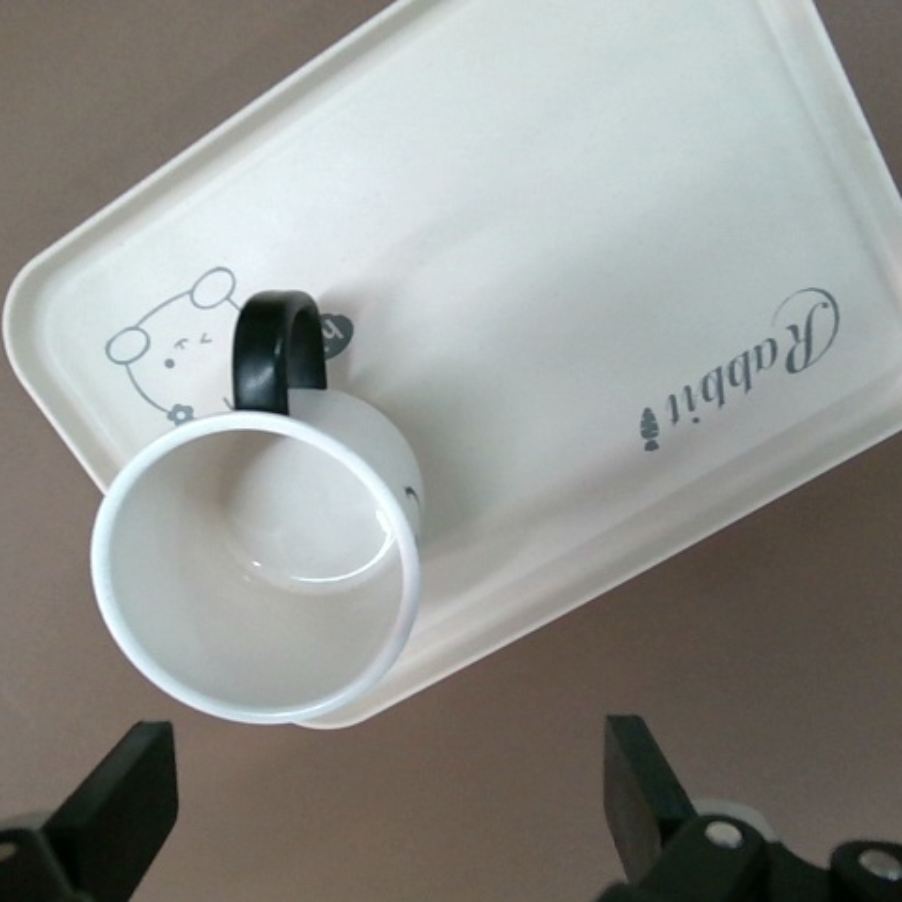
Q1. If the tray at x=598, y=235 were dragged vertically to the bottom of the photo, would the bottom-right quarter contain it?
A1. yes

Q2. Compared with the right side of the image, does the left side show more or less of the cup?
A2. more

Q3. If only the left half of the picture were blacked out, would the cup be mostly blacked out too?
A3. yes

